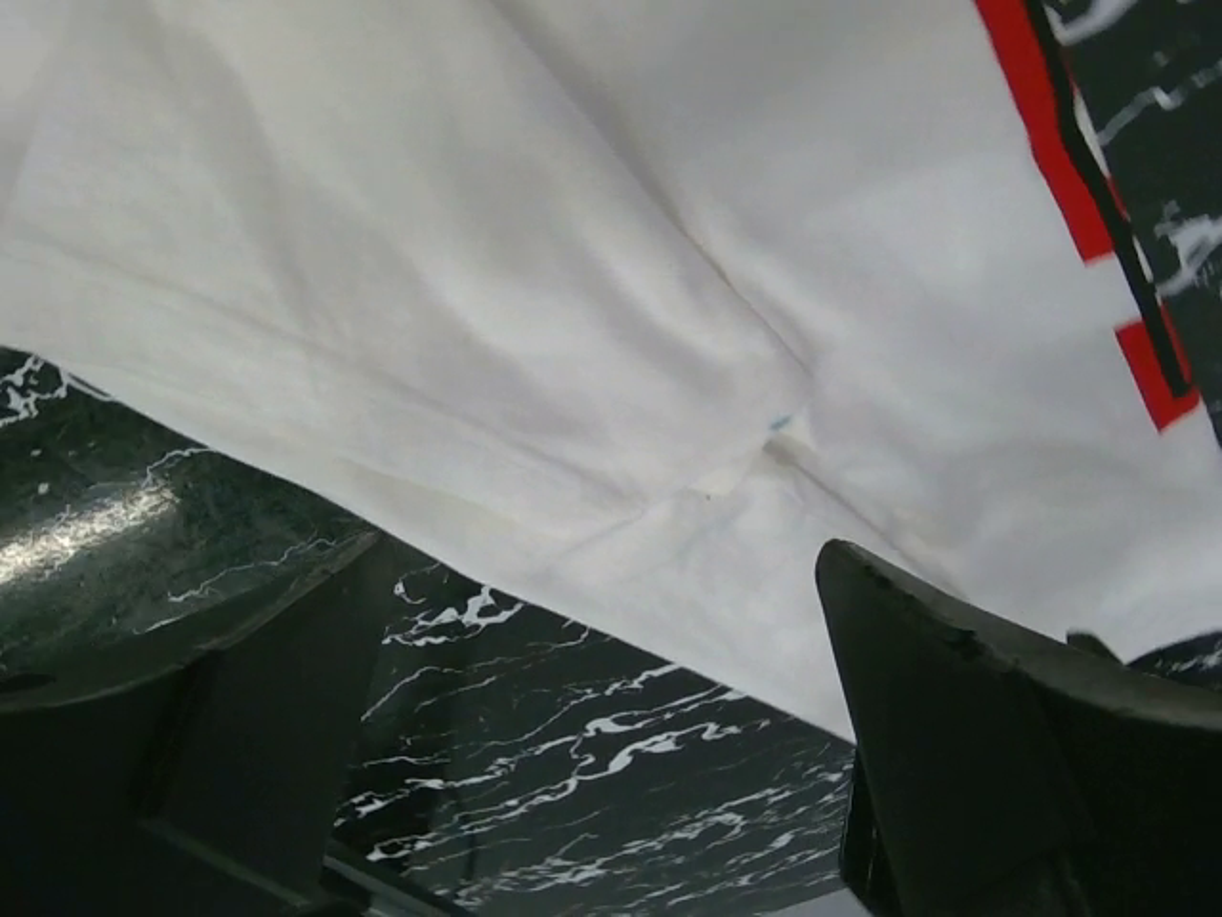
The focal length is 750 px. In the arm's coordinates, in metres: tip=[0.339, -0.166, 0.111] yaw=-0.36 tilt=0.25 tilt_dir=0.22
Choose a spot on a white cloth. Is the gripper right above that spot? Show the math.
White cloth: at (634, 300)
Spot straight below the gripper: (545, 333)
Offset right in the image ~ 0.026 m
Offset up in the image ~ 0.008 m
Image right, in the arm's axes = (cos(yaw), sin(yaw)) = (cos(-0.36), sin(-0.36)) = (0.936, -0.352)
Image up, in the arm's axes = (-sin(yaw), cos(yaw)) = (0.352, 0.936)
Move = offset right * image right + offset up * image up = 0.026 * (0.936, -0.352) + 0.008 * (0.352, 0.936) = (0.027, -0.002) m
Goal = tip + move = (0.339, -0.166) + (0.027, -0.002) = (0.366, -0.168) m
Distance to move = sqrt(0.027**2 + (-0.002)**2) = 0.027 m
Lined up (within 0.02 m)? 0.027 >= 0.02, so no
